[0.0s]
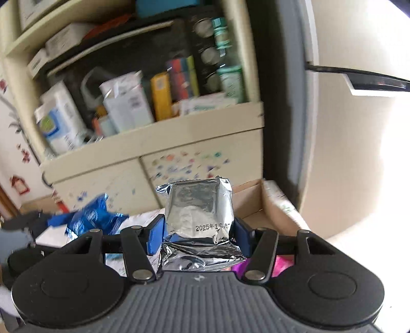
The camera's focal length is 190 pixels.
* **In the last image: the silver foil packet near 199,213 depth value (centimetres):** 13.2
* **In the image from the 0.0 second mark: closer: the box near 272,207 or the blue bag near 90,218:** blue bag
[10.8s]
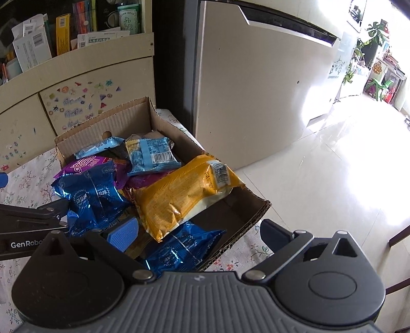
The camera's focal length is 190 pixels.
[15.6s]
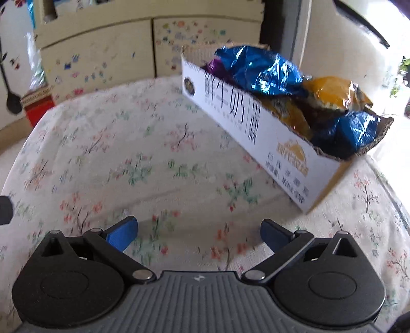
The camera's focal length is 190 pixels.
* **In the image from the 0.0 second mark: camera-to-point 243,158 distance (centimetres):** 42.5
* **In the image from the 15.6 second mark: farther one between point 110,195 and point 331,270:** point 110,195
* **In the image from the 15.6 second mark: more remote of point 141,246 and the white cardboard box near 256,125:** white cardboard box near 256,125
